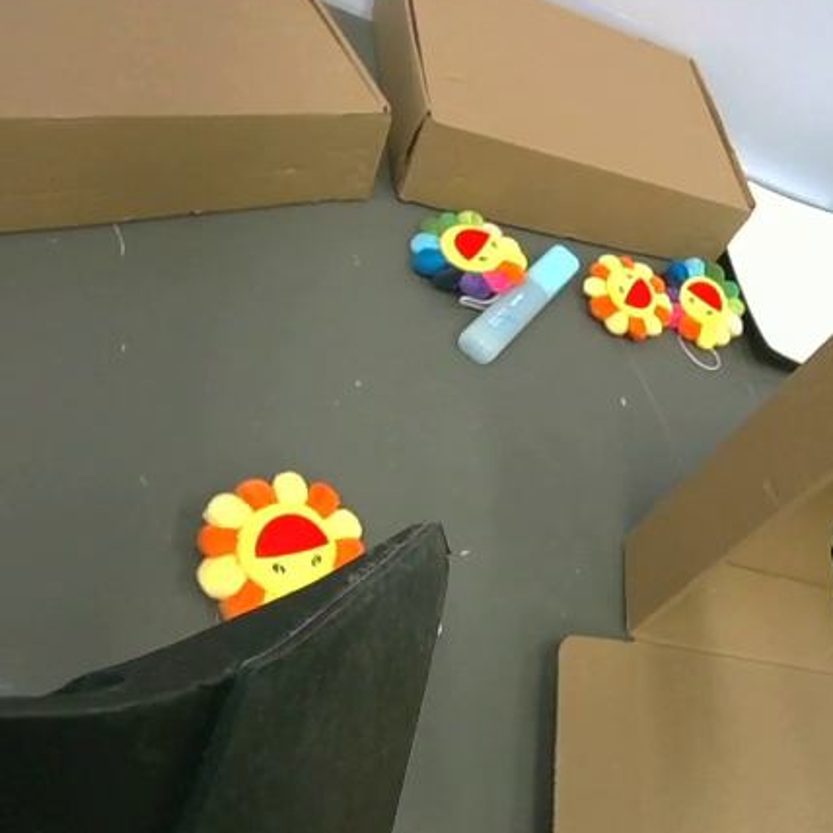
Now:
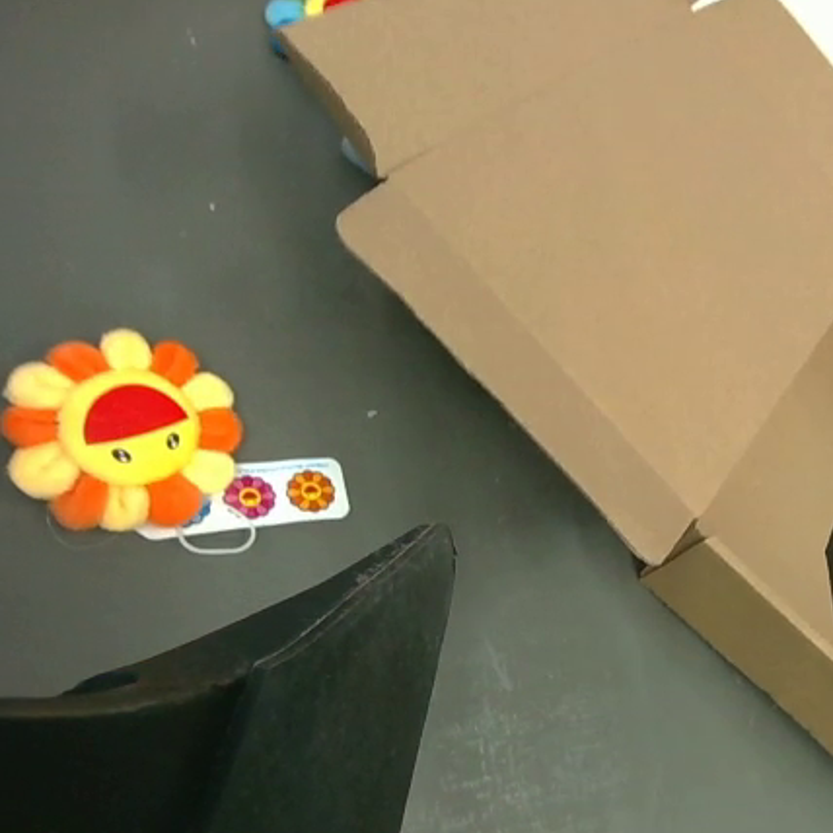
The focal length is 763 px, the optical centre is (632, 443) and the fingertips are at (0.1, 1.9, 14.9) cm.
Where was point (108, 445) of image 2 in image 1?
[270, 559]
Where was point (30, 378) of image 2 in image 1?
[222, 504]
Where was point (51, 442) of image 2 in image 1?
[230, 554]
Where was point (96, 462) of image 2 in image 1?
[259, 572]
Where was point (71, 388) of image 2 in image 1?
[250, 514]
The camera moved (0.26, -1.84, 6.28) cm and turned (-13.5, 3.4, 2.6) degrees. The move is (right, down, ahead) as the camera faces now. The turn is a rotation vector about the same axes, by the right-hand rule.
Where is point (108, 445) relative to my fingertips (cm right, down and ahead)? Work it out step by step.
Same point in image 1: (270, 559)
Lens distortion: small
With the camera's turn undone = (270, 559) rotated by (13.5, -3.4, -2.6) degrees = (219, 397)
Shift in x = 219 - 108 = 111 px
Pixels from centre = 219 - 632 = -413 px
Depth = (focal length * move right - pixels from centre * move ahead) / shift = (763 * 0.26 - (-413) * 6.28) / 111 = (198.38 - (-2593.64)) / 111 = 2792.02 / 111 = 25.2 cm
Right of the camera ~ -17.6 cm
Down from the camera ~ 0.1 cm
From the fingertips = (right, down, depth) - fingertips = (-17.6, 0.1, 25.2) - (0.1, 1.9, 14.9) = (-17.7, -1.8, 10.3) cm
Would the fingertips close on that exact spot? no
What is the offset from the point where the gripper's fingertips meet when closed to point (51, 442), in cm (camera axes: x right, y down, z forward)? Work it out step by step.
Same point in image 1: (230, 554)
Lens distortion: small
With the camera's turn undone = (230, 554) rotated by (13.5, -3.4, -2.6) degrees = (176, 394)
Shift in x = 176 - 51 = 125 px
Pixels from centre = 176 - 632 = -456 px
Depth = (focal length * move right - pixels from centre * move ahead) / shift = (763 * 0.26 - (-456) * 6.28) / 125 = (198.38 - (-2863.68)) / 125 = 3062.06 / 125 = 24.5 cm
Right of the camera ~ -18.9 cm
Down from the camera ~ 0.0 cm
From the fingertips = (right, down, depth) - fingertips = (-18.9, 0.0, 24.5) - (0.1, 1.9, 14.9) = (-19.0, -1.9, 9.6) cm
Would the fingertips close on that exact spot? no
